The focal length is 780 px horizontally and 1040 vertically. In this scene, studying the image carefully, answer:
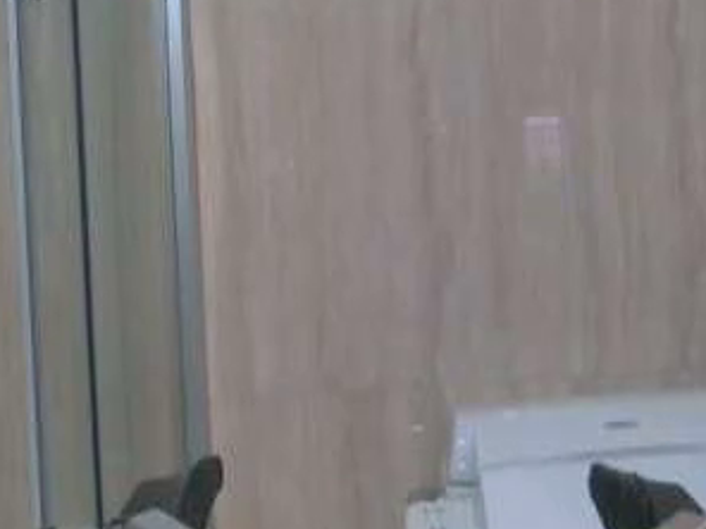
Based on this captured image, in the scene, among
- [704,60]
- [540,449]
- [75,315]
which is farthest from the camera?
[704,60]

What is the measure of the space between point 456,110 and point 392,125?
10.0cm

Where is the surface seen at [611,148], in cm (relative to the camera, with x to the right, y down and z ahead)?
(39.9, -13.4, 117.3)

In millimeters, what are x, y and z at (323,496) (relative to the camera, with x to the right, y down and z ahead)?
(-45, 263, 1170)

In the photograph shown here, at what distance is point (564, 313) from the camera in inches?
46.27

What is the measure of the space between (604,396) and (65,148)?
815mm

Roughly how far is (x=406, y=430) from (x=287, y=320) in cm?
22.0

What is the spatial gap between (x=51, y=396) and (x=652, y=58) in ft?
3.028

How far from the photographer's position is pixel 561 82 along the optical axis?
1174 mm

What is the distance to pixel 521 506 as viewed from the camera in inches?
32.48

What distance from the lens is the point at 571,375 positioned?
117.7 centimetres

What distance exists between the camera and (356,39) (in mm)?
1178

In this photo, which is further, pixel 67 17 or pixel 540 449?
pixel 540 449

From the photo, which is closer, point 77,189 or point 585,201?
point 77,189

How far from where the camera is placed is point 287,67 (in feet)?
3.872

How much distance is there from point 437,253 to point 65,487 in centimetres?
60.4

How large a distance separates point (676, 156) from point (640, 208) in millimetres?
83

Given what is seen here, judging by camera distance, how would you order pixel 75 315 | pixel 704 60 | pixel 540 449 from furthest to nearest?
pixel 704 60 → pixel 540 449 → pixel 75 315

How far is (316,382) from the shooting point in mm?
1174

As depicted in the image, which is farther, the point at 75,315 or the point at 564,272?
the point at 564,272

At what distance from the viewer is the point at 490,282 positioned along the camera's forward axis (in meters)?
1.175

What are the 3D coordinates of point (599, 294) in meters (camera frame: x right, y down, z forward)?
(0.380, 0.035, 1.175)

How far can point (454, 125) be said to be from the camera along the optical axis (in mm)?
1176
